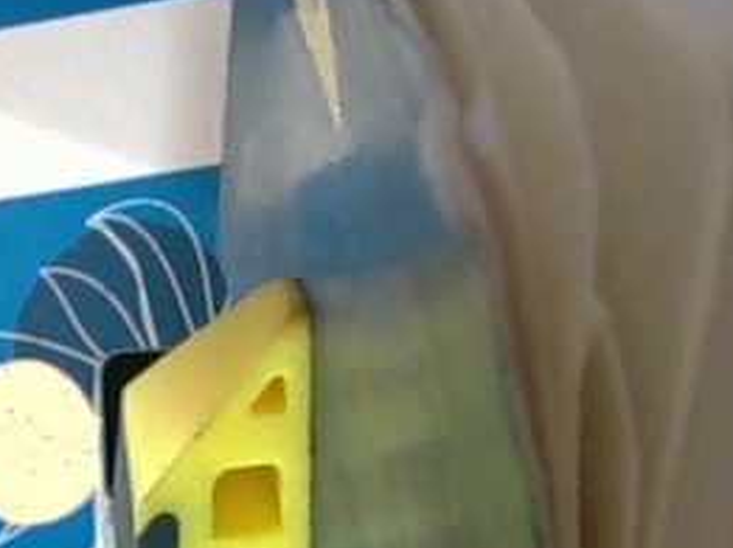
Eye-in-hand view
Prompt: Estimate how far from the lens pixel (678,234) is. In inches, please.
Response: 2.3 inches

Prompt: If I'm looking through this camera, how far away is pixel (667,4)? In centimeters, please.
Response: 6.2 centimeters

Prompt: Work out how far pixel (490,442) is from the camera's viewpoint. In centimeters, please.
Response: 8.0 centimeters

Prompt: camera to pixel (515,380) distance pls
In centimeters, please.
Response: 7.0 centimeters

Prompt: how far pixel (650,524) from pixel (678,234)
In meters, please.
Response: 0.016 meters

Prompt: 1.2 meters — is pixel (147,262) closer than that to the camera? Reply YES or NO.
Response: YES

